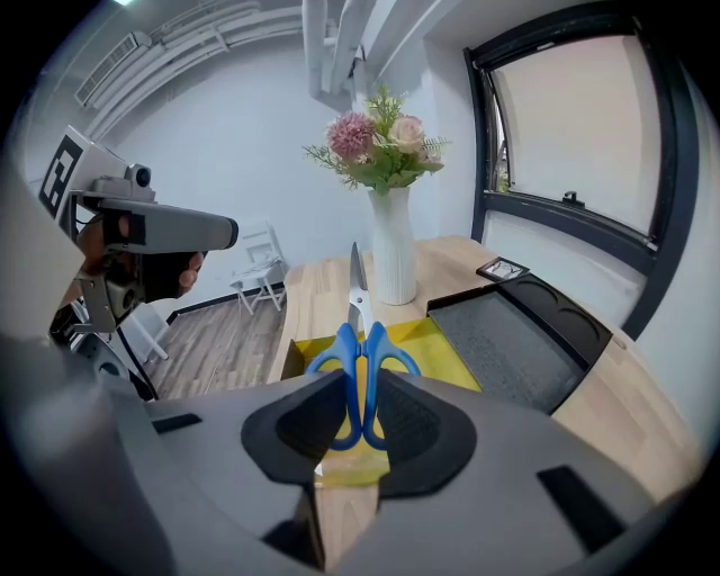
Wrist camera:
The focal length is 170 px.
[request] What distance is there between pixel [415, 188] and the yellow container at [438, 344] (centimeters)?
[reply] 104.2 centimeters
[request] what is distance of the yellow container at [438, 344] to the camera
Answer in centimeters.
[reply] 26.3 centimeters
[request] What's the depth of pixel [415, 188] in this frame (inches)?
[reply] 38.3 inches
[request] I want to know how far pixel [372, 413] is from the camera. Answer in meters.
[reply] 0.100 meters
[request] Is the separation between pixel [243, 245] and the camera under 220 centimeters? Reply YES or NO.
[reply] YES
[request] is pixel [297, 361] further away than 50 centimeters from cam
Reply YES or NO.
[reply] NO
